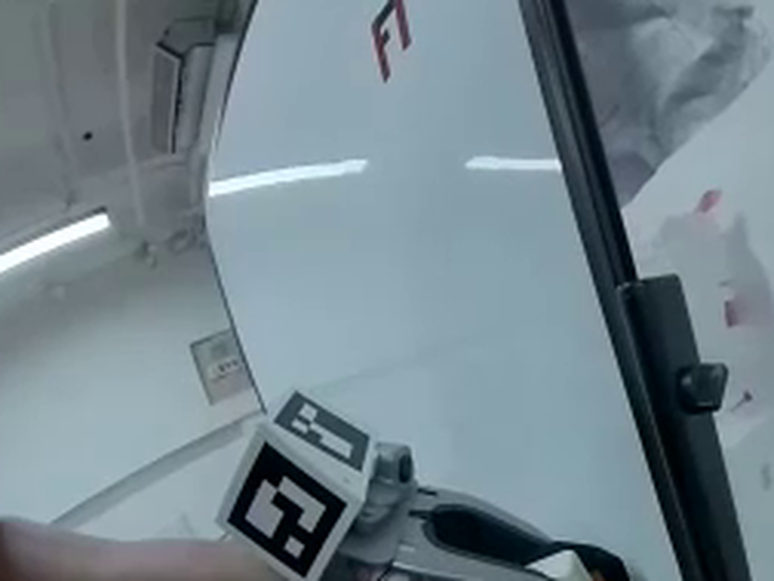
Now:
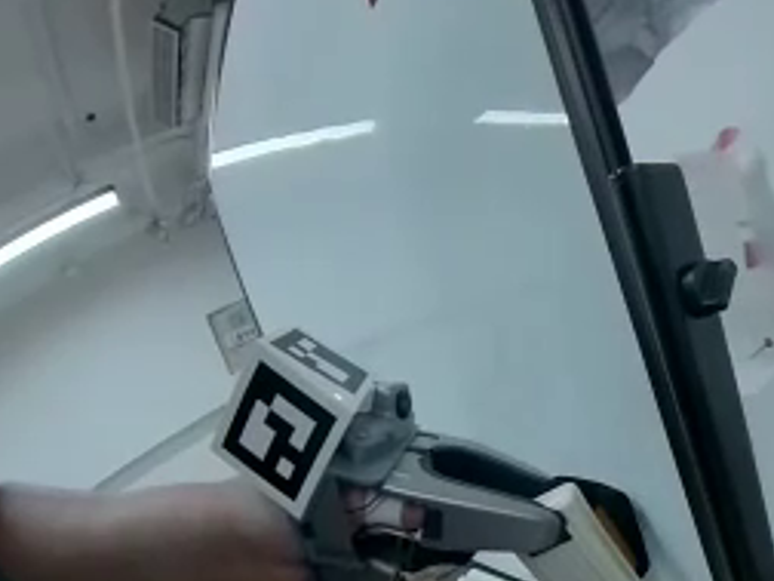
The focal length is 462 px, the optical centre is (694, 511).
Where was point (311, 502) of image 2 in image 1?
[321, 579]
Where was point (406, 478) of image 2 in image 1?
[413, 552]
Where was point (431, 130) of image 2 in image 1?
[444, 213]
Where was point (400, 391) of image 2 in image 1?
[403, 455]
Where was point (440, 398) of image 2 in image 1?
[439, 458]
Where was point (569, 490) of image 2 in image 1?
[568, 557]
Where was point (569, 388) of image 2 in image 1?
[570, 463]
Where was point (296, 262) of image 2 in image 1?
[295, 312]
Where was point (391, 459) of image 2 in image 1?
[396, 530]
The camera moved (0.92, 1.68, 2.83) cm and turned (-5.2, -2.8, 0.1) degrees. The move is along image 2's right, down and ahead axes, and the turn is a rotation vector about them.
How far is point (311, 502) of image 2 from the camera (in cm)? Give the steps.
Same point in image 1: (321, 579)
Lens distortion: too large to triangulate
Depth ~ 20.1 cm
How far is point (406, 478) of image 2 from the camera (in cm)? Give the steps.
Same point in image 1: (413, 552)
Lens distortion: too large to triangulate
Depth ~ 23.2 cm
